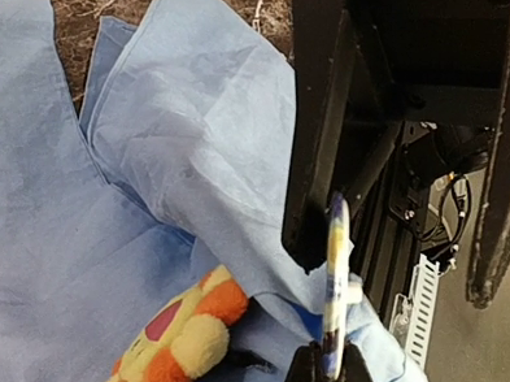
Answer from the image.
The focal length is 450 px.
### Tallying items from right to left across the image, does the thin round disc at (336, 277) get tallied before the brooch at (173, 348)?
yes

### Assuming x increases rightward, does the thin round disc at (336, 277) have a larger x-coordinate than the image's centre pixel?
yes

